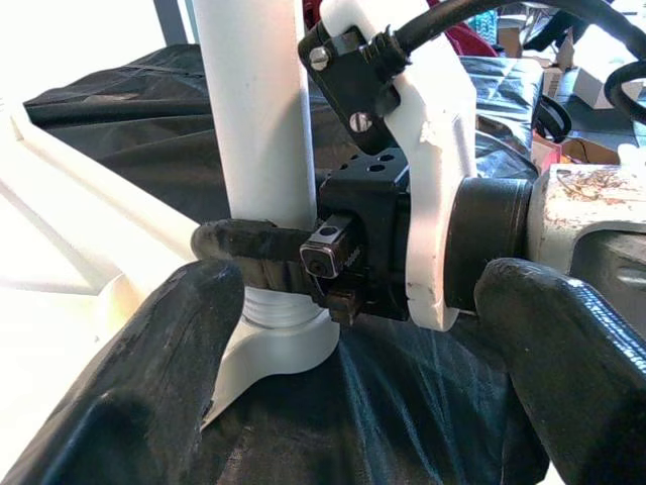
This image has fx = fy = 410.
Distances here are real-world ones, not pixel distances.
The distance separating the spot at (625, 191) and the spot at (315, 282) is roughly 94 mm.
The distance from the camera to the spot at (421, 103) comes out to 107 mm.
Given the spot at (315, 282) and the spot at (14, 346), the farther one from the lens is the spot at (14, 346).
